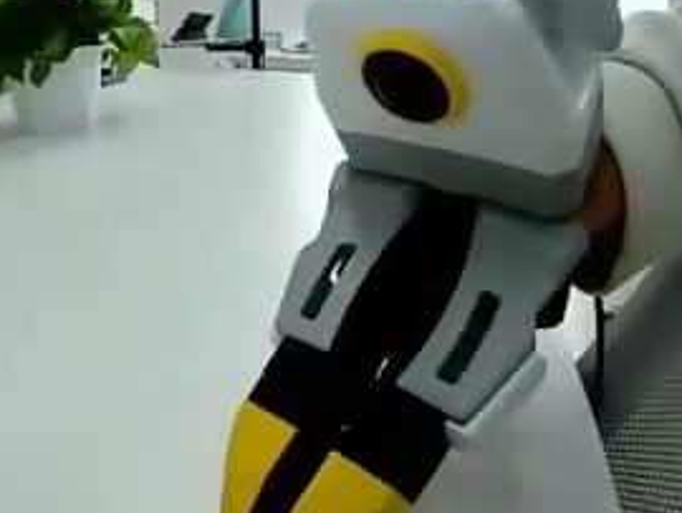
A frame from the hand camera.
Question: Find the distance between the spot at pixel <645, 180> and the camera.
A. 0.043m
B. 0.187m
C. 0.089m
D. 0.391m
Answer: B

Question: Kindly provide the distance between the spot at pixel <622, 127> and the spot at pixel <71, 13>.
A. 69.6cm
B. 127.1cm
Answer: A

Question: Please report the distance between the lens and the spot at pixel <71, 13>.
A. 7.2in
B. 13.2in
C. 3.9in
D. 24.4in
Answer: D

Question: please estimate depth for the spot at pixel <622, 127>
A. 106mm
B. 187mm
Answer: B

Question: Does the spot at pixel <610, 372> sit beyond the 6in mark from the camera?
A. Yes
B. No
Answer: A

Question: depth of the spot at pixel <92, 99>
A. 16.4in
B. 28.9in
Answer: B

